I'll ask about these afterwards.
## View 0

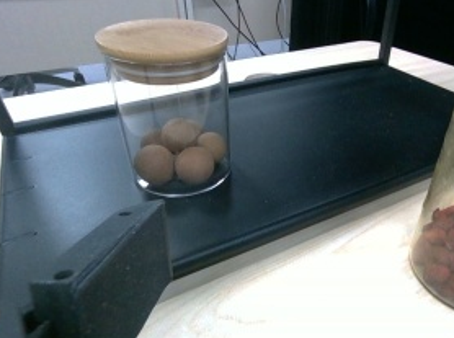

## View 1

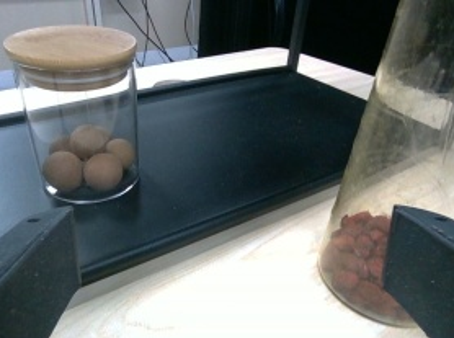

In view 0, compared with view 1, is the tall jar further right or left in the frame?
right
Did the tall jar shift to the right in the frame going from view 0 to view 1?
no
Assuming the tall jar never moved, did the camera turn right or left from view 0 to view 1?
right
